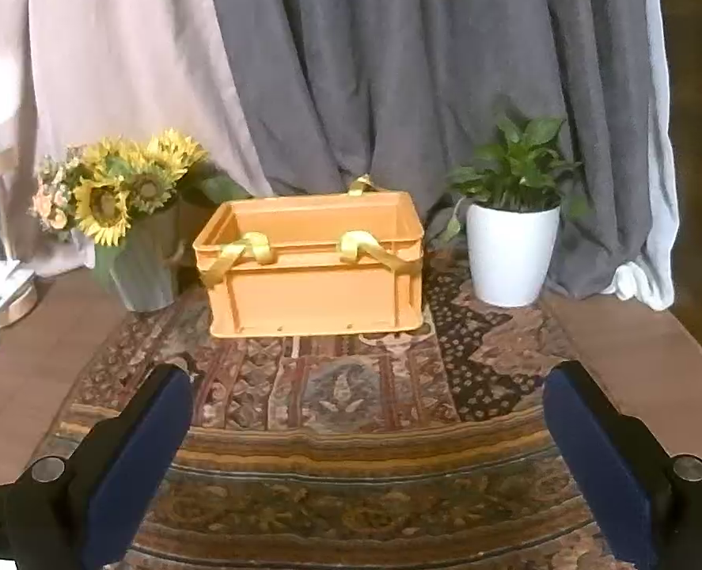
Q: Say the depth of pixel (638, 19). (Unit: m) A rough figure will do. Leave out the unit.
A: 0.51
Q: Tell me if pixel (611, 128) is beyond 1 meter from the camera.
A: no
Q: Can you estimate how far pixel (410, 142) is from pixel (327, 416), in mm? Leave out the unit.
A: 433
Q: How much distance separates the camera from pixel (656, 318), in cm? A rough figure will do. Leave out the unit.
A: 64
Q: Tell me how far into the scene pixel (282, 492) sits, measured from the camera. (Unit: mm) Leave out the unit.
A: 431
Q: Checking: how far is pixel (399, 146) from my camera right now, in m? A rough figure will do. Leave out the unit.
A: 0.73
